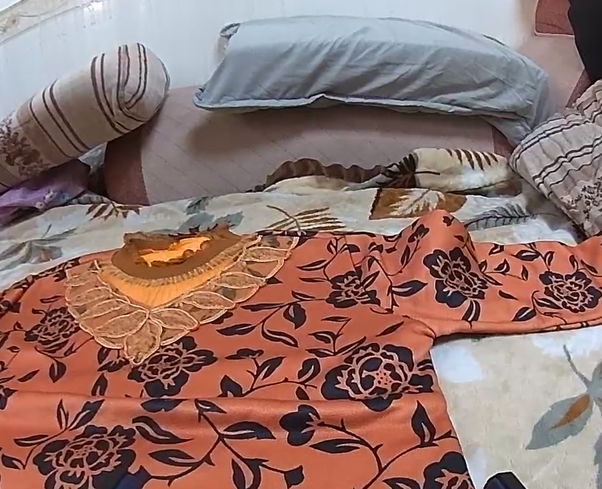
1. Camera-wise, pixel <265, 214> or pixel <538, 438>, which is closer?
Pixel <538, 438>.
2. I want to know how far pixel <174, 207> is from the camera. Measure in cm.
63.3 centimeters.
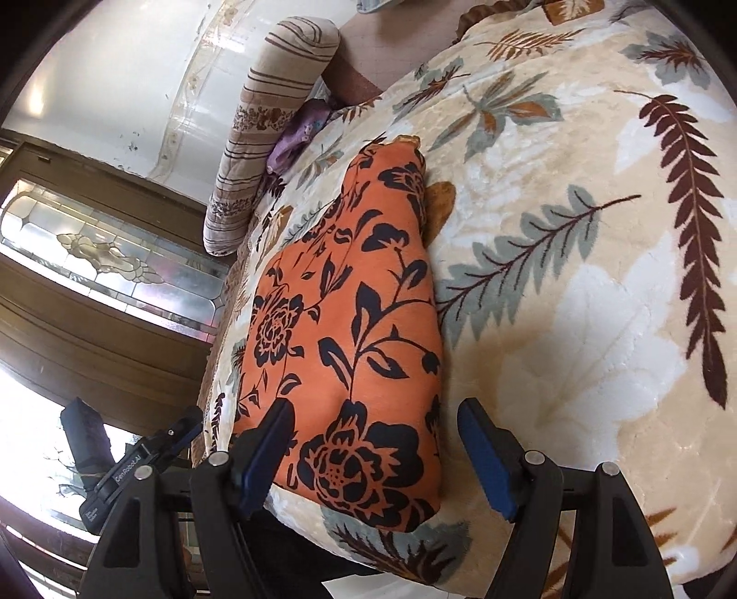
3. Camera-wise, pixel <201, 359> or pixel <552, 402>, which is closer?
Pixel <552, 402>.
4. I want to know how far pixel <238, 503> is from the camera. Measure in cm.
6.1 centimeters.
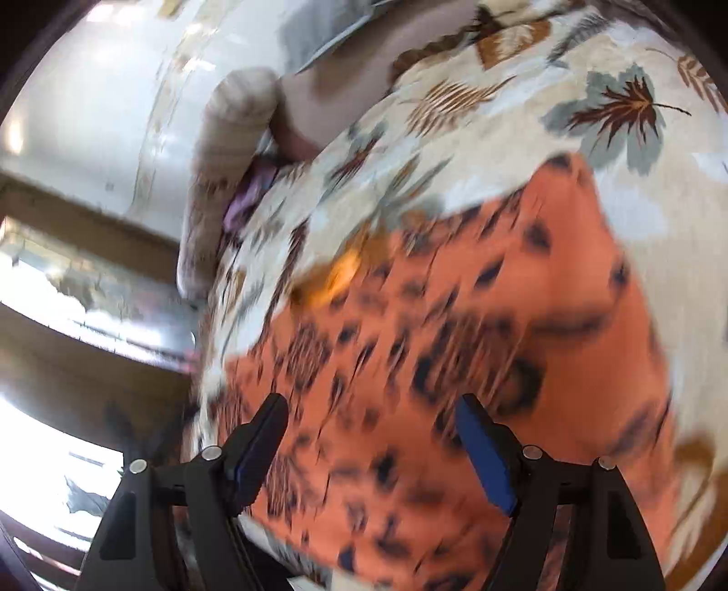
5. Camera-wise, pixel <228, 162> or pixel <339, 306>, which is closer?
Pixel <339, 306>.
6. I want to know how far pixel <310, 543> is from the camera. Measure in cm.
15.9 centimeters.
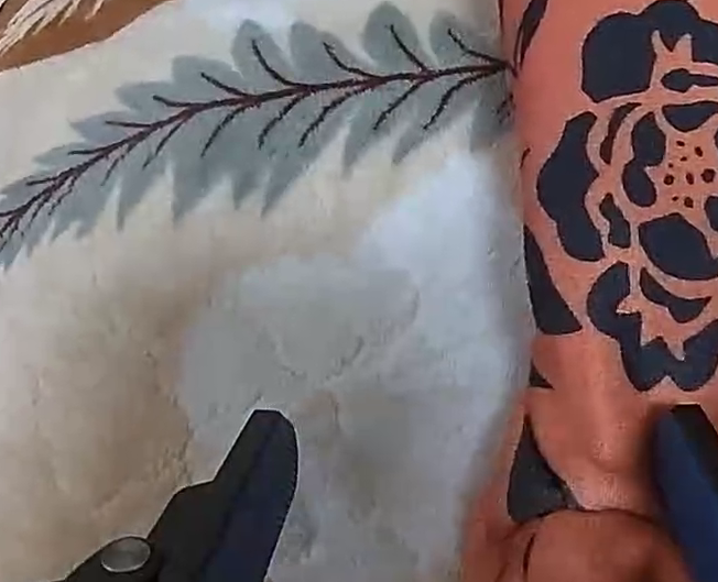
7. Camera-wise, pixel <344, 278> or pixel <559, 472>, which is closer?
Pixel <559, 472>.
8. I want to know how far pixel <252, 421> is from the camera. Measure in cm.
11.2 centimeters.
